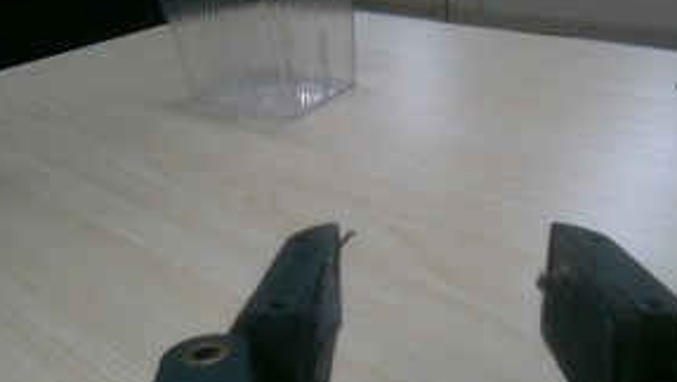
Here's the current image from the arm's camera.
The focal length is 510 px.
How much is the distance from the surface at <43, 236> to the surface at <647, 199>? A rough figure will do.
296 mm
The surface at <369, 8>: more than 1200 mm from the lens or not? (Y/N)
Y
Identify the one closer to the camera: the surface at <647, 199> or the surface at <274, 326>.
the surface at <274, 326>
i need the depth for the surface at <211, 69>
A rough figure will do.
372 mm
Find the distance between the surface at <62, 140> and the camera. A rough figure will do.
362 mm
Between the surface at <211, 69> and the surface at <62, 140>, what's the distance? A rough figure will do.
107 mm
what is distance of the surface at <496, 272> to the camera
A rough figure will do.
205 mm
